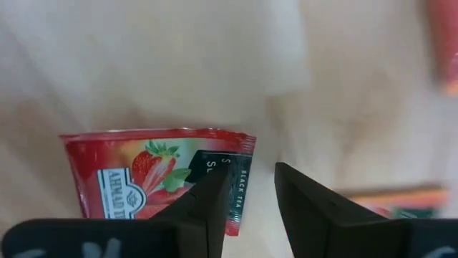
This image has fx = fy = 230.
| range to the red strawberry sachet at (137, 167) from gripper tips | 51mm |
